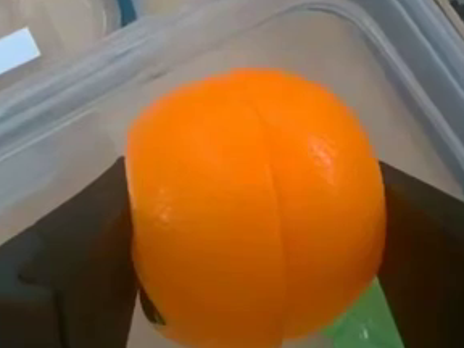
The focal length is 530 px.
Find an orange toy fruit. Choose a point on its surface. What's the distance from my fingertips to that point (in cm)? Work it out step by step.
Where the fingertips would meet: at (254, 200), depth ≈ 10.9 cm
Orange toy fruit: at (253, 168), depth ≈ 8.3 cm
Ahead = object depth - fingertip depth = 8.3 - 10.9 = -2.6 cm
Right of the fingertips ≈ -0.3 cm
Down from the fingertips ≈ -0.9 cm
Distance = √(ahead² + right² + down²) = √((-2.6)² + (-0.3)² + (-0.9)²) = 2.8 cm
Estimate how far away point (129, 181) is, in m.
0.092
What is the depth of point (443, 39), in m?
0.123
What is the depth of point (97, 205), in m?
0.083
